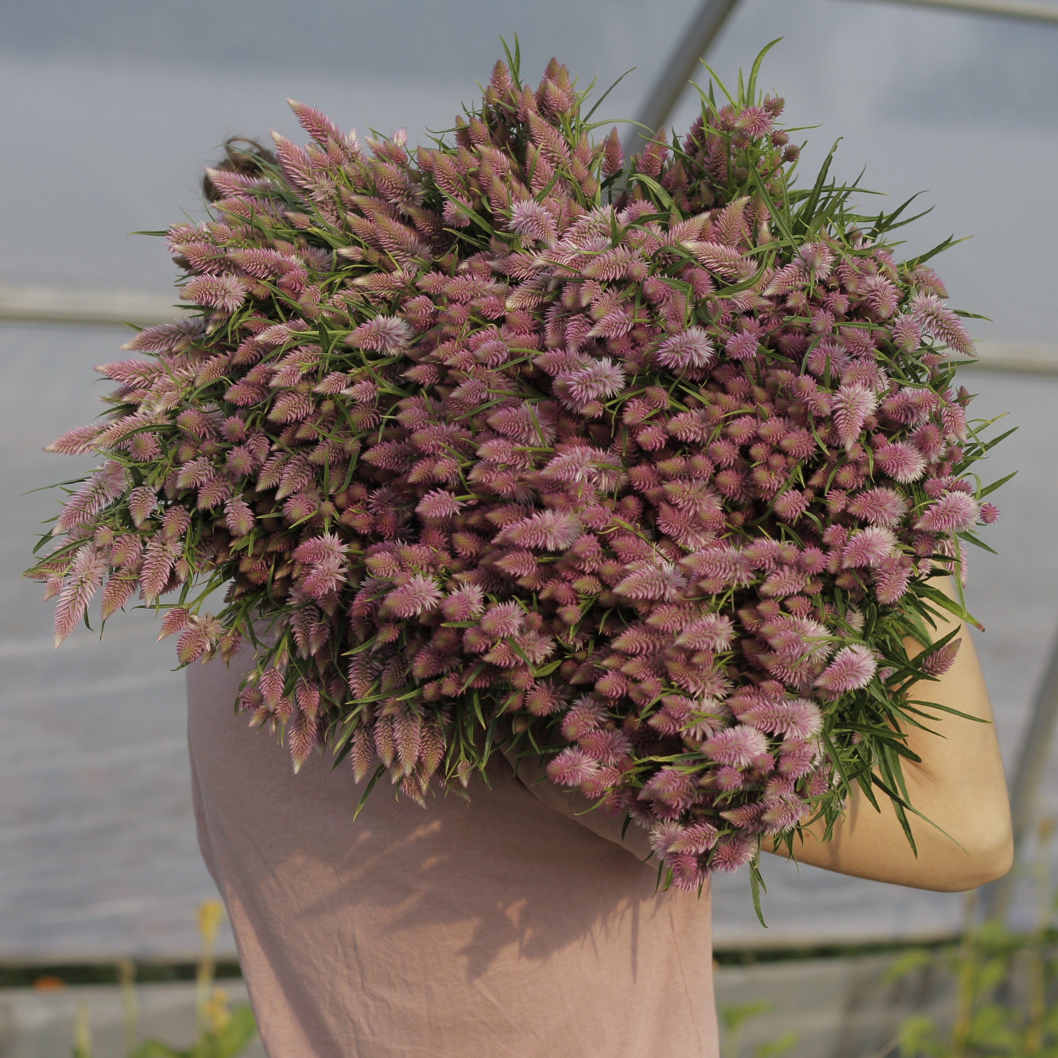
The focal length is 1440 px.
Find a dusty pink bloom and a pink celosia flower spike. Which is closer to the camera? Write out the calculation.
Dusty pink bloom: pixel (78, 589), depth ≈ 103.3 cm
Pink celosia flower spike: pixel (848, 671), depth ≈ 93.8 cm
Comparison: 93.8 < 103.3
Closer: pink celosia flower spike
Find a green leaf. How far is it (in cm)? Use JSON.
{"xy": [756, 889], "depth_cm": 102.7}
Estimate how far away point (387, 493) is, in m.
1.037
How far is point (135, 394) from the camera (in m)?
1.066
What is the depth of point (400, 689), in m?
1.031
